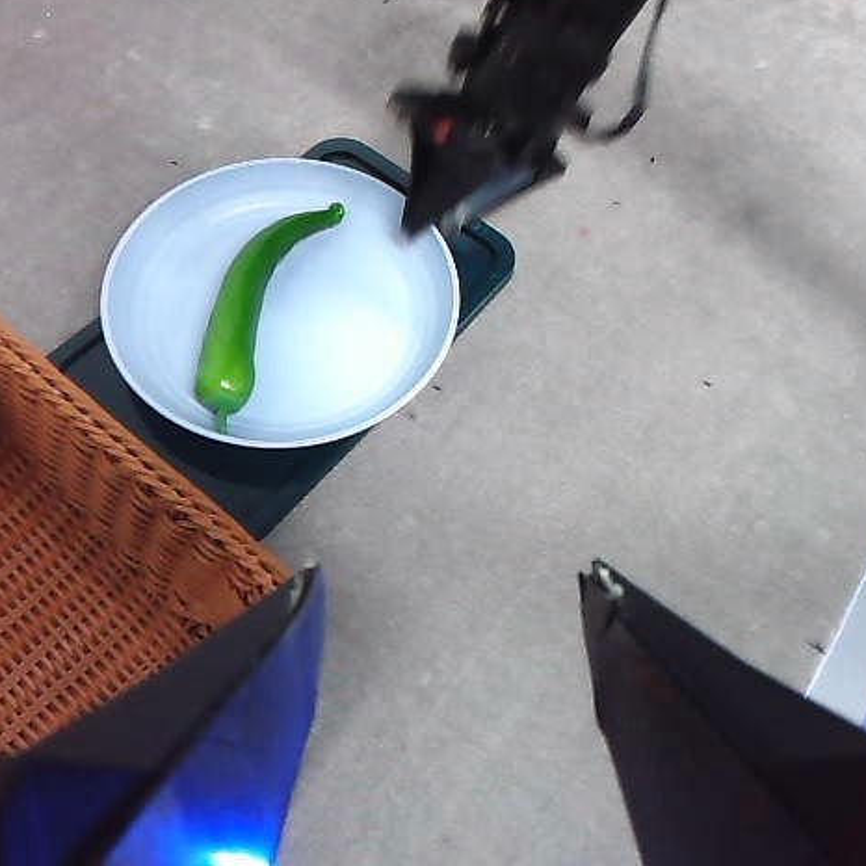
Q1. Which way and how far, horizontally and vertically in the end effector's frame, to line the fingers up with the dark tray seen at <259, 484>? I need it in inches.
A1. left 4.2in, down 4.7in

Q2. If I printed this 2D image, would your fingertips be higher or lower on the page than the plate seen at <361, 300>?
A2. lower

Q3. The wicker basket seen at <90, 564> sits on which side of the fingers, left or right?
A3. left

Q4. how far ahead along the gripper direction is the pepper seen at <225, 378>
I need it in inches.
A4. ~12.7in

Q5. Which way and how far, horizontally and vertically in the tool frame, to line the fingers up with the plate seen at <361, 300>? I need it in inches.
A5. left 2.3in, down 1.6in

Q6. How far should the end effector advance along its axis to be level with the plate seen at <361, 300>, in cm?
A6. ~40.2cm

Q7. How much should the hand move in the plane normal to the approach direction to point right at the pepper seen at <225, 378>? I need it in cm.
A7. left 12.5cm, down 6.6cm

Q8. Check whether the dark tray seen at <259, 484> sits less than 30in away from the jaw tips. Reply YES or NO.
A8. YES

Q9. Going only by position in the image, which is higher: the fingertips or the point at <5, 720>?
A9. the fingertips

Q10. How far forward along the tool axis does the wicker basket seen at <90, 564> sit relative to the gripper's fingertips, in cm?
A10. ~25.2cm

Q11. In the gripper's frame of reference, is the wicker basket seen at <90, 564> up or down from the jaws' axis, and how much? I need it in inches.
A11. down 5.5in

